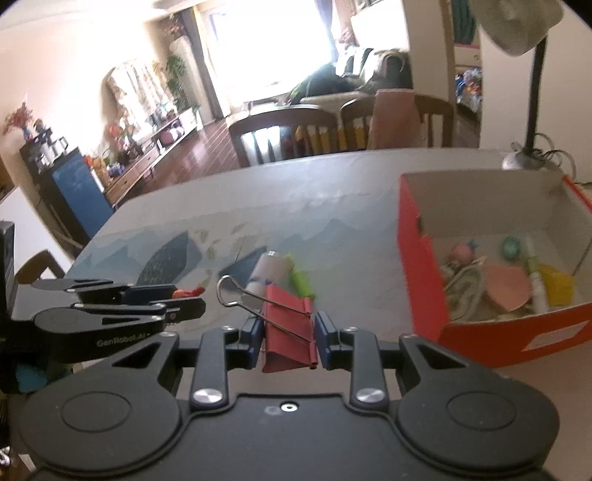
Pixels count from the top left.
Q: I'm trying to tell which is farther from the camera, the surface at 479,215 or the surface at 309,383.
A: The surface at 479,215.
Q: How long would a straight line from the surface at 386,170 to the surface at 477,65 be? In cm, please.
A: 497.0 centimetres.
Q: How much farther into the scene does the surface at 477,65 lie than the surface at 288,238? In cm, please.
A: 264.4 centimetres.
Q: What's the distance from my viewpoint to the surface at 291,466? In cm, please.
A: 3.8 centimetres.
